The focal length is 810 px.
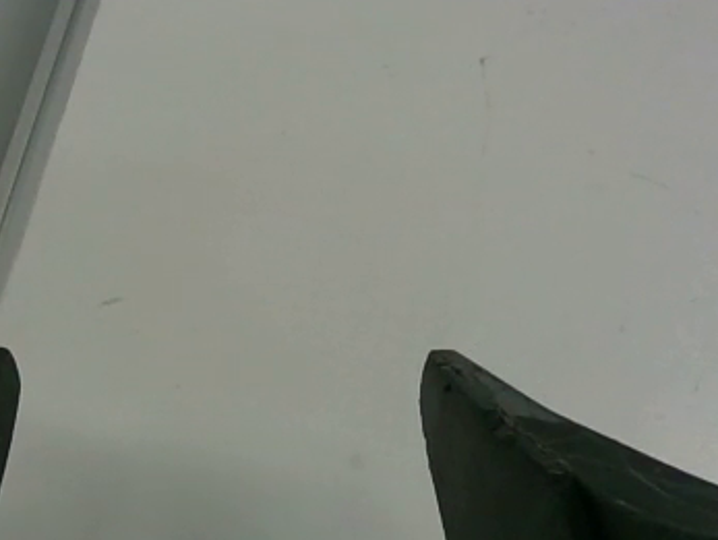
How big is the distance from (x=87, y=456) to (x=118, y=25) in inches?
7.57

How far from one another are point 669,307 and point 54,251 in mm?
233

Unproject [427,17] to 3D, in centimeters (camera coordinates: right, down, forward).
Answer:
(2.6, -10.0, 32.8)

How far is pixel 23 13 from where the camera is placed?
17.94 inches

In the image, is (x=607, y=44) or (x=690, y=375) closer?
(x=690, y=375)

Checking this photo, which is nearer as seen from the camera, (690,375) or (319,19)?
(690,375)

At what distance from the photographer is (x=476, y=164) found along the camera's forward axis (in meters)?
0.304

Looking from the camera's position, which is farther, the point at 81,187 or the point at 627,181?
the point at 81,187

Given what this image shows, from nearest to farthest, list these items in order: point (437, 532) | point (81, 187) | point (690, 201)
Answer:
point (437, 532), point (690, 201), point (81, 187)

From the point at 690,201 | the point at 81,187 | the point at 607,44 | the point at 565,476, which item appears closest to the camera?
the point at 565,476

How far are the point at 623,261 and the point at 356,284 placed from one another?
9.0 cm

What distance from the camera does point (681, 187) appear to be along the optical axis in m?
0.288

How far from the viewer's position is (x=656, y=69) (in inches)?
11.95

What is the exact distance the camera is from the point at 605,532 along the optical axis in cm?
7.7

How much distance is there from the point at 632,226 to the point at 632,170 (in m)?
0.021

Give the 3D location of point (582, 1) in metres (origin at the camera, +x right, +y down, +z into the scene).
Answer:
(0.083, -0.101, 0.318)

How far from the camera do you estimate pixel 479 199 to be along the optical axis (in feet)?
0.984

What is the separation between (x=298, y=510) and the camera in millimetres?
275

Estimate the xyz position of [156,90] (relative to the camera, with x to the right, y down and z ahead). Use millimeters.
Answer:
(-88, -78, 342)

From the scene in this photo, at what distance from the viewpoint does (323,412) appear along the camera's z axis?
284 mm

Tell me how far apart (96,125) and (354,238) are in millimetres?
130

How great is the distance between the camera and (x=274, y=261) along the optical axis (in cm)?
30.6

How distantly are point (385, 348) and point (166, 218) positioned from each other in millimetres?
105
